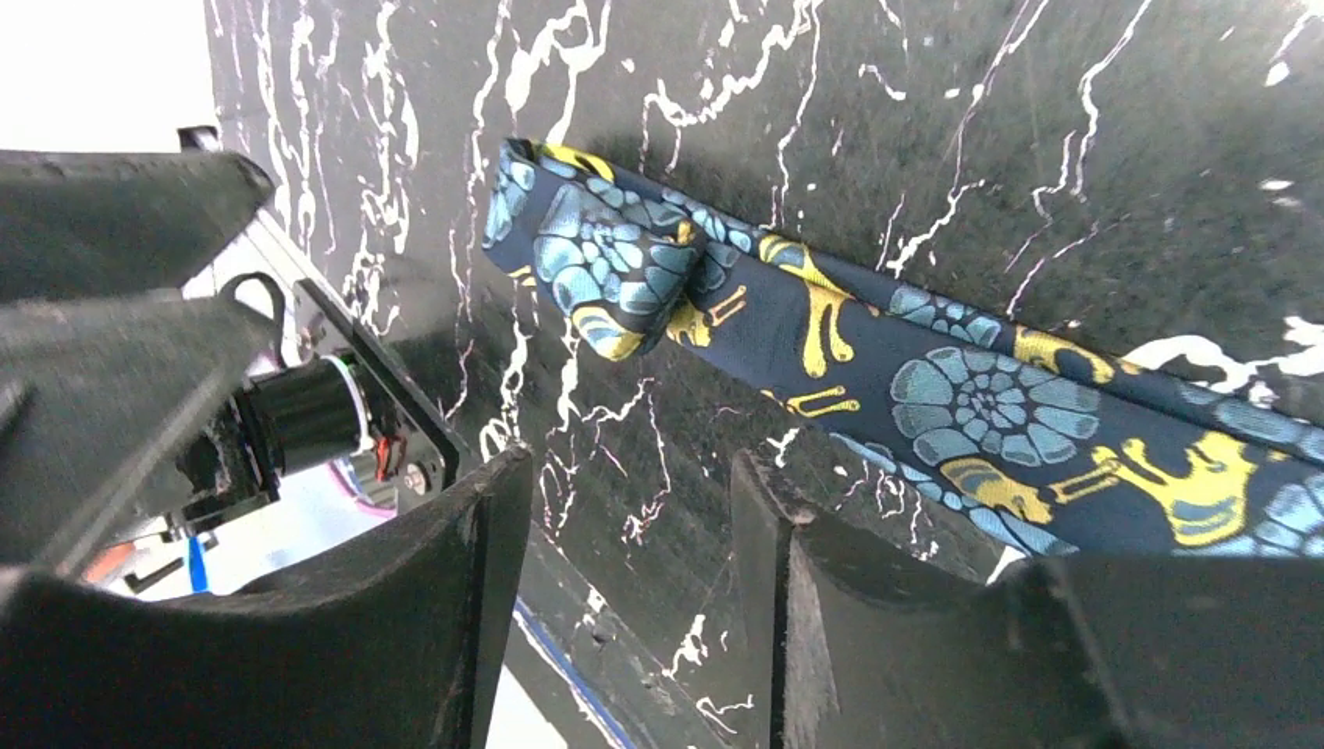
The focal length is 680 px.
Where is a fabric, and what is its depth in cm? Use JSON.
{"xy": [1092, 456], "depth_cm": 13.4}
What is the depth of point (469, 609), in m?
0.099
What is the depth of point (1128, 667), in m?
0.031
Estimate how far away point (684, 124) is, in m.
0.198
